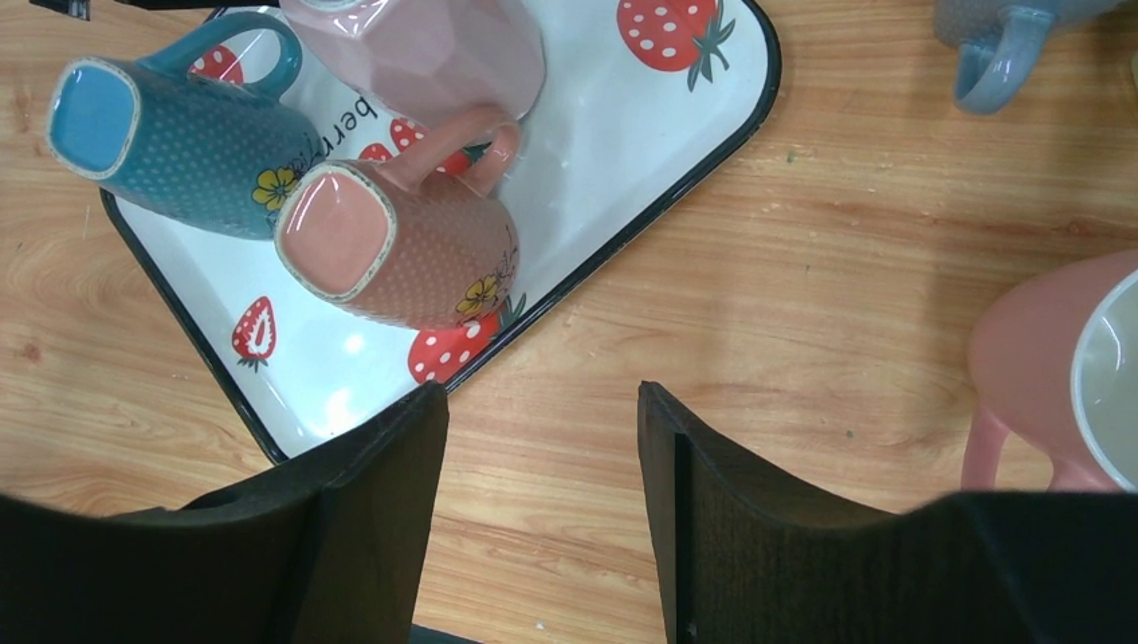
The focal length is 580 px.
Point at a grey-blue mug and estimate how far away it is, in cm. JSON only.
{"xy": [997, 30], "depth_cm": 21.4}
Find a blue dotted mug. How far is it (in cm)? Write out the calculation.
Position in the image: (191, 144)
Edge pixels: (64, 164), (303, 115)
Apparent span = sqrt((303 - 64)^2 + (164 - 115)^2) = 244 px
True span: about 11.5 cm
Depth = focal length * true span / apparent span = 580 * 11.5 / 244 = 27.3 cm
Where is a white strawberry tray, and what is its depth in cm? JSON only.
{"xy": [654, 103], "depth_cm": 29.0}
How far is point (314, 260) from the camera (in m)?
0.22
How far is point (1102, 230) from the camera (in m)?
0.25
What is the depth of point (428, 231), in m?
0.23
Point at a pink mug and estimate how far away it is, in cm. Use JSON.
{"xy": [396, 234], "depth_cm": 21.6}
